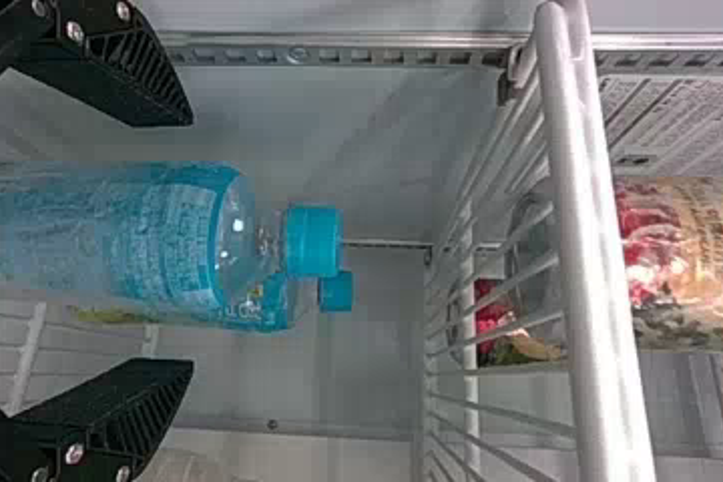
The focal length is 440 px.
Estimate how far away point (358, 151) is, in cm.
27.2
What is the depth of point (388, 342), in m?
0.46
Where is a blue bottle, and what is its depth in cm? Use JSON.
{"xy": [141, 235], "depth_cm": 15.5}
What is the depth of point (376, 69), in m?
0.20
